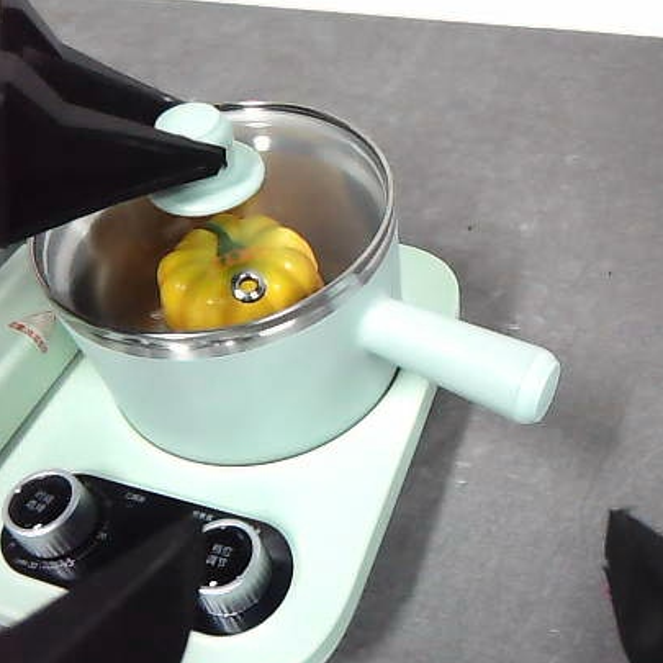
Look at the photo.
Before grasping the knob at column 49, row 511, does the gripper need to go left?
yep
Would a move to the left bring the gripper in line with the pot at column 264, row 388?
yep
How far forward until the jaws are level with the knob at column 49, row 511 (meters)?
About 0.162 metres, forward only.
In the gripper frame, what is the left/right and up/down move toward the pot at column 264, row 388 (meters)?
The sideways and vertical offset from the gripper's axis to the pot at column 264, row 388 is 0.057 metres left and 0.048 metres down.
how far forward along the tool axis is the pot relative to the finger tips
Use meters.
Still 0.174 metres.
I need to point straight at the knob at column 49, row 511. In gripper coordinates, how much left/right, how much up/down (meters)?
It's 0.148 metres left and 0.099 metres down in the gripper's frame.
